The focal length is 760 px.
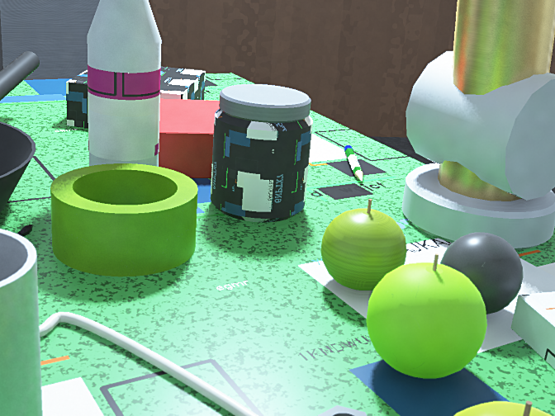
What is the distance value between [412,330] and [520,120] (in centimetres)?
24.7

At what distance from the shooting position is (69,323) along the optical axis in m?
0.477

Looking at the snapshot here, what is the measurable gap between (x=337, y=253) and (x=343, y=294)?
35 millimetres

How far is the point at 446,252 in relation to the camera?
522 millimetres

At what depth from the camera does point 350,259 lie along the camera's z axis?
0.519 metres

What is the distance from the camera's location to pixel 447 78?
0.648 meters

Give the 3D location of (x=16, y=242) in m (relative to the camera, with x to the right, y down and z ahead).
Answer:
(-0.108, 0.014, 0.319)

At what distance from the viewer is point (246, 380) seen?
0.434 meters

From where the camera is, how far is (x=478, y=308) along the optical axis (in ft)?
1.403

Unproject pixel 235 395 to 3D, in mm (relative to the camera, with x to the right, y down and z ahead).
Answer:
(-23, 103, 420)

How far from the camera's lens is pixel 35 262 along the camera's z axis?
0.304 metres

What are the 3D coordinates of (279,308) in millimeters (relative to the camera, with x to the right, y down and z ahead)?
(1, 68, 515)

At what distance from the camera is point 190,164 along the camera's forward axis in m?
0.735

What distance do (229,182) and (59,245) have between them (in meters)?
0.153

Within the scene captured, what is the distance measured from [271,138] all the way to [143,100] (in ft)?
0.370

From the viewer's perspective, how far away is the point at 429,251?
623 mm
